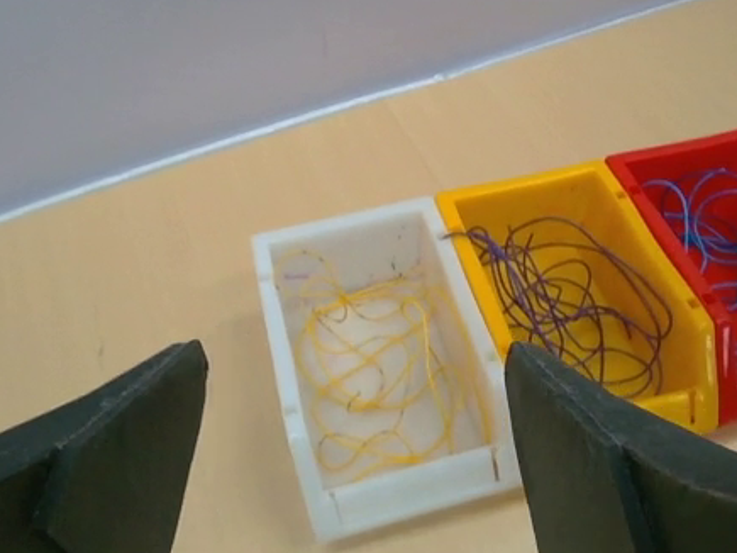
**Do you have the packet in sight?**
No

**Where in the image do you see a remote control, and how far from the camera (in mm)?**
Not in view

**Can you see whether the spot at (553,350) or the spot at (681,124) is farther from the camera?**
The spot at (681,124)

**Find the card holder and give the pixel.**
Card holder not found

